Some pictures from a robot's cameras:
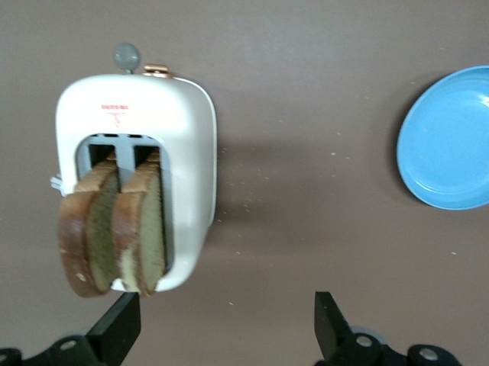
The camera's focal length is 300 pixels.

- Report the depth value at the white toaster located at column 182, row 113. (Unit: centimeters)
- about 26.0 cm
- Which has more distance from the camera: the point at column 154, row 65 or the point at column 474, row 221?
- the point at column 474, row 221
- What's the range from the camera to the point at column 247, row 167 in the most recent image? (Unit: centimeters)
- about 43.6 cm
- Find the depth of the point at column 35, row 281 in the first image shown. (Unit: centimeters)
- about 49.6 cm
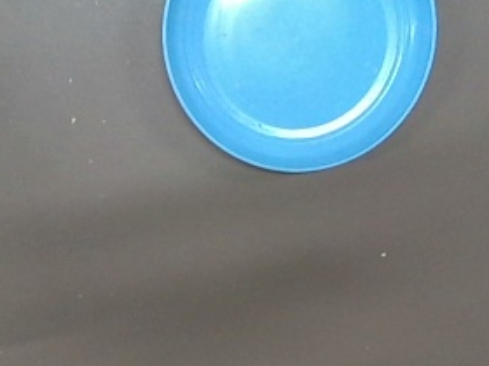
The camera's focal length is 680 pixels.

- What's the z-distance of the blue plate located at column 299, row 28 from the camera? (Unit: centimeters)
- about 50.8 cm
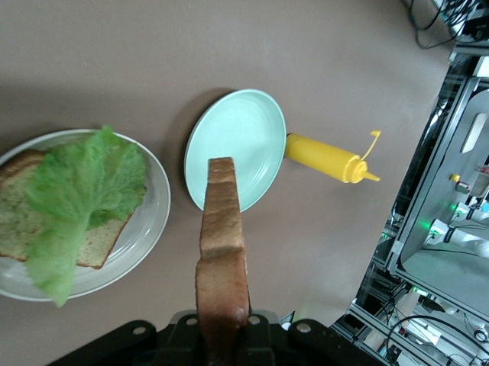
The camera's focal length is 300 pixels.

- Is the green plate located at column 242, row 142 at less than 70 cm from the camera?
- yes
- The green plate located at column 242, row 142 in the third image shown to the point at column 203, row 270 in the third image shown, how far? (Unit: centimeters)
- about 38.3 cm
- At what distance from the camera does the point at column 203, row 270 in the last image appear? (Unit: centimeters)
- about 11.0 cm
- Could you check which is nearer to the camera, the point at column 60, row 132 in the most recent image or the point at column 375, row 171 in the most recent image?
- the point at column 60, row 132 in the most recent image
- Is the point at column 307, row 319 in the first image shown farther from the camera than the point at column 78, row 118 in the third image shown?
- yes
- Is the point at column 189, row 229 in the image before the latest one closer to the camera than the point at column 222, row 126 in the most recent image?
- no
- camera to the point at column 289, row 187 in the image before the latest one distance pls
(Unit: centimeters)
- about 53.9 cm
